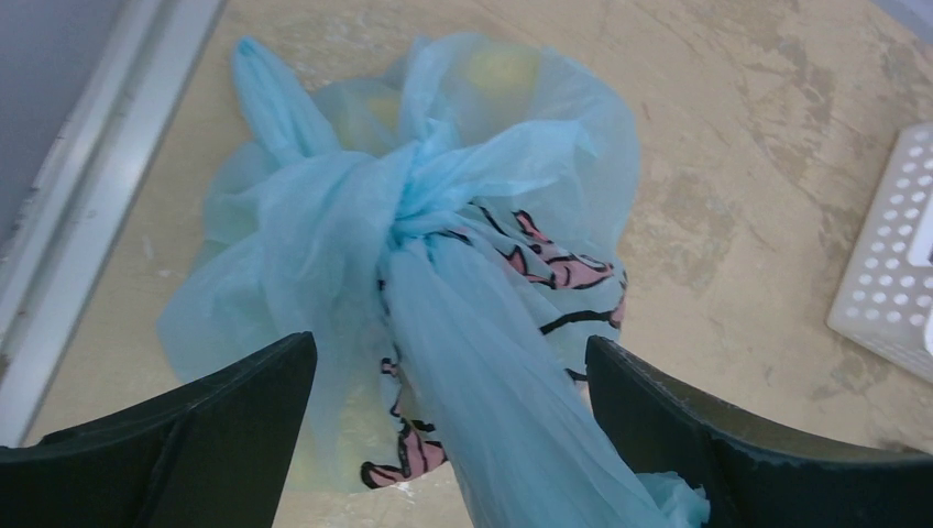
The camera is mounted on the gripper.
<question>Is the straight-line distance between the gripper's fingertips and the white basket seen at (x=879, y=314) at most 60 cm? Answer yes or no.</question>
<answer>Yes</answer>
<question>To end up at the white basket seen at (x=879, y=314), should the plastic bag seen at (x=416, y=208) be nudged left or right?</question>
<answer>right</answer>
<question>Does the white basket seen at (x=879, y=314) lie farther from the camera than the plastic bag seen at (x=416, y=208), or closer to it?</question>
<answer>farther</answer>
<question>Which way, up or down in the image, would the white basket seen at (x=879, y=314) have to slide to end up at the plastic bag seen at (x=416, y=208)?</question>
<answer>up</answer>
